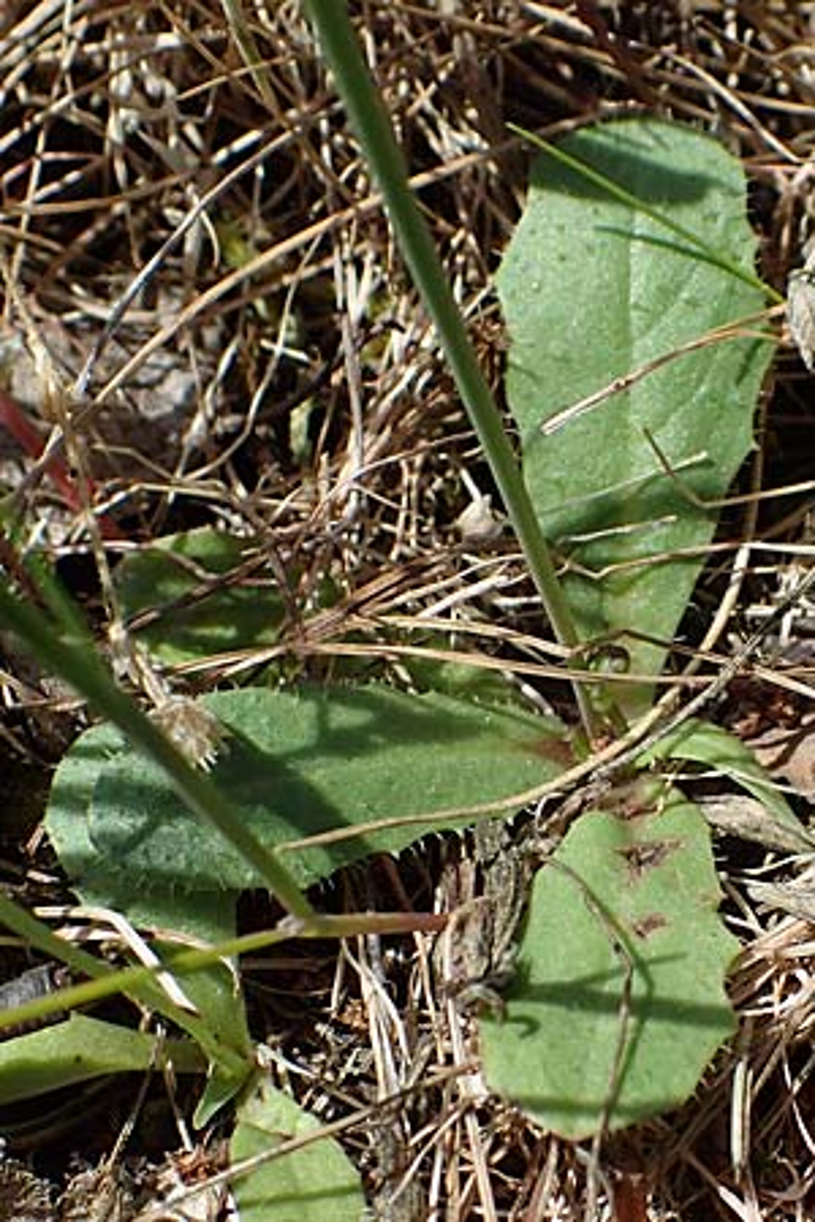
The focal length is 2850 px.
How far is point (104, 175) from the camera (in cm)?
30.8
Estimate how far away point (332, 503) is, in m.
0.28
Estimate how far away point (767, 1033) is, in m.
0.24
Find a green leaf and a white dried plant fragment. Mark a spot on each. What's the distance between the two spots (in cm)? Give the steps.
Green leaf: at (618, 327), depth ≈ 27.5 cm
White dried plant fragment: at (191, 729), depth ≈ 25.2 cm
Offset across the image ≈ 5.5 cm
Depth offset = 27.5 − 25.2 = 2.3 cm
Straight-line distance = √(offset across the image² + depth offset²) = √(5.5² + 2.3²) = 6.0 cm
